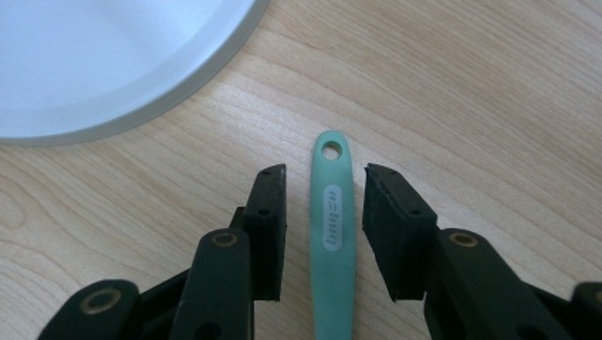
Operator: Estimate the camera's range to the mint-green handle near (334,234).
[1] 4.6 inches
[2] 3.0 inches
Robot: 1
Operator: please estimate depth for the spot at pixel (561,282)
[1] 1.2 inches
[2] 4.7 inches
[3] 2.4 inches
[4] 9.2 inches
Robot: 2
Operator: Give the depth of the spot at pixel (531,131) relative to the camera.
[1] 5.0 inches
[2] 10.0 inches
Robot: 1
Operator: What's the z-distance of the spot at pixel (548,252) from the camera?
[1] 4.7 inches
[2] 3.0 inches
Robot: 1
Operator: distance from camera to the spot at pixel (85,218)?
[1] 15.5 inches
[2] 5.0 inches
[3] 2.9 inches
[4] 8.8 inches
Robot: 2
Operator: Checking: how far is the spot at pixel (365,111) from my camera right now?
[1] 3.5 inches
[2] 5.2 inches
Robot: 2
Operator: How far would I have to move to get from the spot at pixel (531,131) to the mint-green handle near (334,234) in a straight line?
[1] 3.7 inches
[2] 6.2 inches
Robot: 1
